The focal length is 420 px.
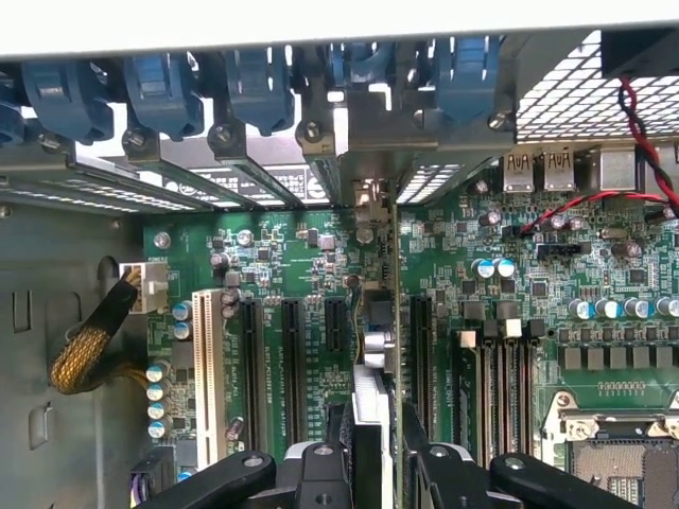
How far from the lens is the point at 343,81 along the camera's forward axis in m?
0.09

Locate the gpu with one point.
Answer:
(375, 318)

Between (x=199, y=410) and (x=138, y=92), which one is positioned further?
(x=199, y=410)

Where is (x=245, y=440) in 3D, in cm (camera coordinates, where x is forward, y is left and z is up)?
(20.6, 4.6, -9.0)

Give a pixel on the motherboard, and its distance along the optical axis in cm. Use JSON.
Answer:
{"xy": [594, 264], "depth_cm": 19.8}

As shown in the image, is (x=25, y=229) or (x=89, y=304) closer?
(x=25, y=229)

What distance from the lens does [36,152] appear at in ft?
0.32

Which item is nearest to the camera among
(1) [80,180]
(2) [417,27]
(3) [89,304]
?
(2) [417,27]

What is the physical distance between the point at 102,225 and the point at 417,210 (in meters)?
0.15

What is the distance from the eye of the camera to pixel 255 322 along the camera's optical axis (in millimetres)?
204

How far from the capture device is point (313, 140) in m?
0.10

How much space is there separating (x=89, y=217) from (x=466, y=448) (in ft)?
0.66

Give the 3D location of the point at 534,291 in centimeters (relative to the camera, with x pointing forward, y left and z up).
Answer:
(19.9, -9.4, -1.5)

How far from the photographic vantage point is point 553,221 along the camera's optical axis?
0.19 metres

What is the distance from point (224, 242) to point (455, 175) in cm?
12.4

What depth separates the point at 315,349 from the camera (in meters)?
0.21

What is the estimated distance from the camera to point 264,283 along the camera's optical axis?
20.6 centimetres

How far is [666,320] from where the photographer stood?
0.646ft

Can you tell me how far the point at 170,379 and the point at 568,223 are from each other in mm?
204
